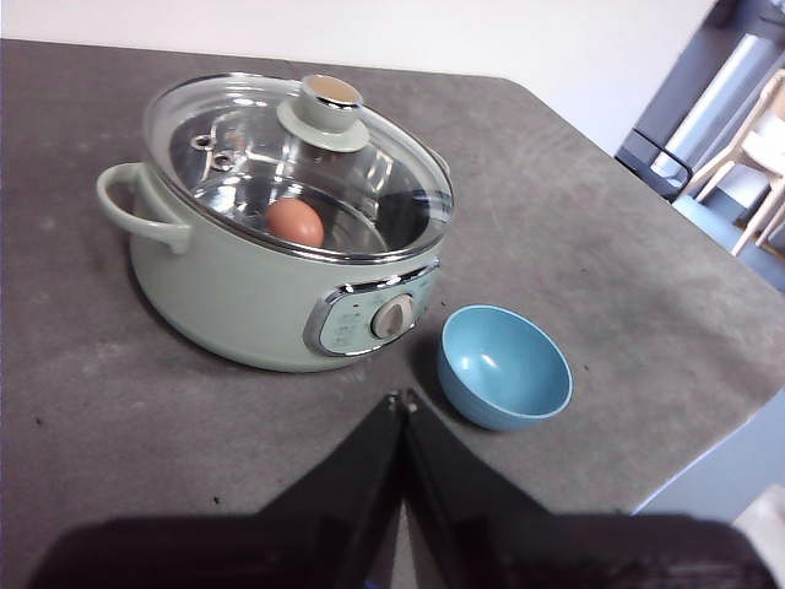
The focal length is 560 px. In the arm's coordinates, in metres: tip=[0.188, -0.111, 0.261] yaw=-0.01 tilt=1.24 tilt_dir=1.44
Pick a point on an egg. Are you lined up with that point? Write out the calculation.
Egg: pixel (294, 223)
Spot straight below the gripper: below the picture
Gap right in the picture: about -0.036 m
Gap up in the picture: about 0.303 m
Picture right, in the arm's axes = (cos(yaw), sin(yaw)) = (cos(-0.01), sin(-0.01)) = (1.000, -0.010)
Picture up, in the arm's axes = (-sin(yaw), cos(yaw)) = (0.010, 1.000)
Move = gap right * picture right + gap up * picture up = -0.036 * (1.000, -0.010) + 0.303 * (0.010, 1.000) = (-0.033, 0.303) m
Target = tip + move = (0.188, -0.111) + (-0.033, 0.303) = (0.155, 0.192) m
Distance to move = sqrt((-0.033)^2 + 0.303^2) = 0.305 m
Lined up (within 0.02 m)? 0.305 >= 0.02, so no
